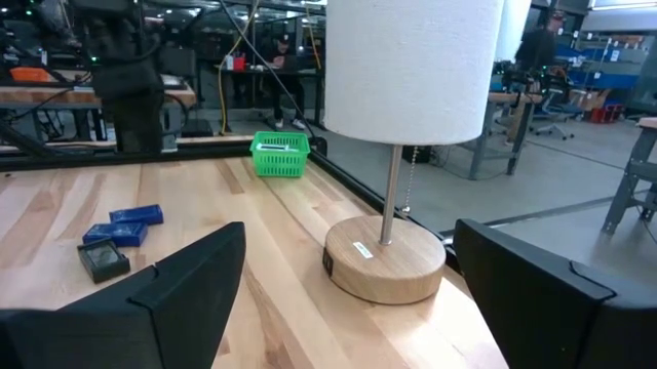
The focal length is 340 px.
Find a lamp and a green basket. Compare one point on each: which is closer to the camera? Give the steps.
Lamp: at (412, 47), depth ≈ 25.0 cm
Green basket: at (277, 164), depth ≈ 64.3 cm
Comparison: 25.0 < 64.3
Closer to the camera: lamp
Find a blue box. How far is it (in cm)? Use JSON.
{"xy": [126, 234], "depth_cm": 39.9}
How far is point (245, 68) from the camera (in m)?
4.21
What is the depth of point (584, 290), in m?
0.06
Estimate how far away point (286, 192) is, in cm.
59.3
